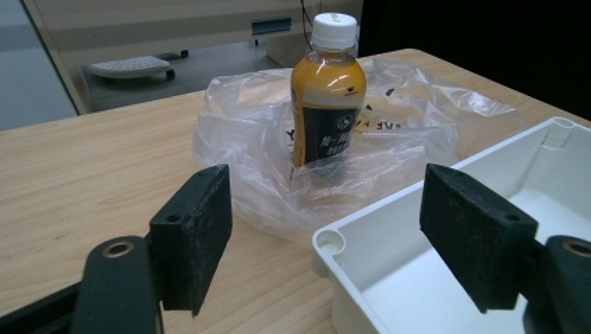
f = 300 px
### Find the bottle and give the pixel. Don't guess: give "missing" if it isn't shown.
(325,105)

